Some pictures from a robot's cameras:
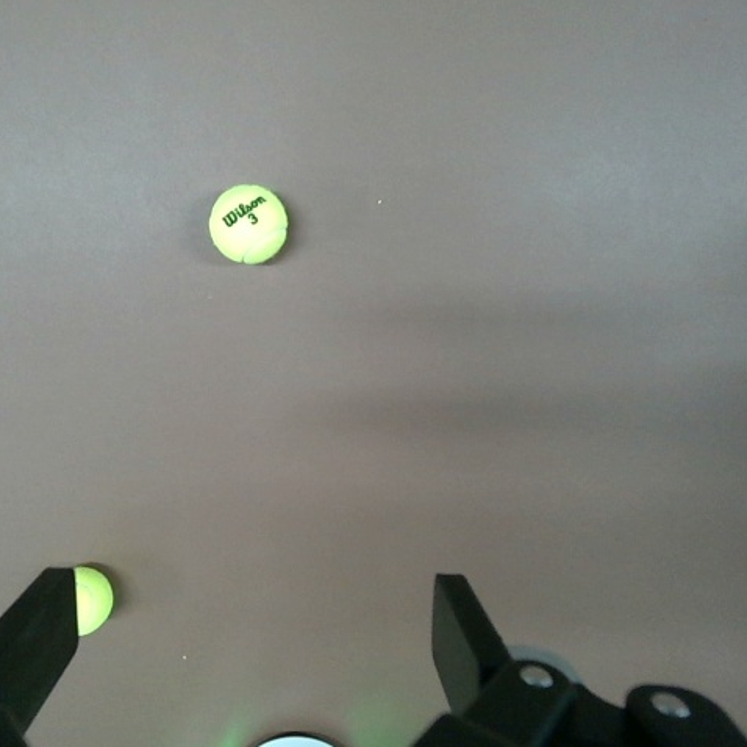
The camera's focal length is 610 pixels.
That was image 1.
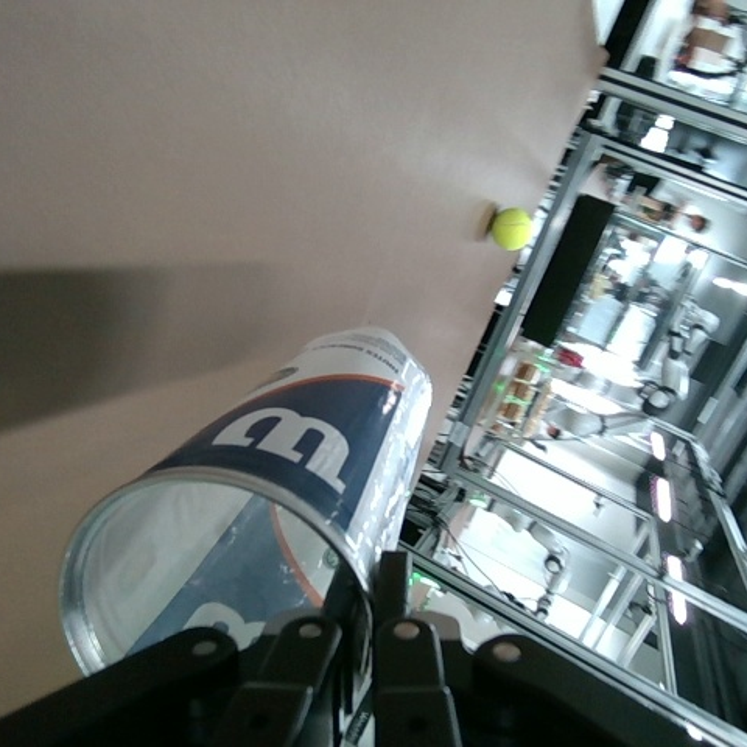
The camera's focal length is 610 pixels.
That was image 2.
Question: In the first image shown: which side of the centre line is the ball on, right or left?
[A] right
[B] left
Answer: B

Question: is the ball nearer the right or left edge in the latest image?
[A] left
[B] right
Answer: B

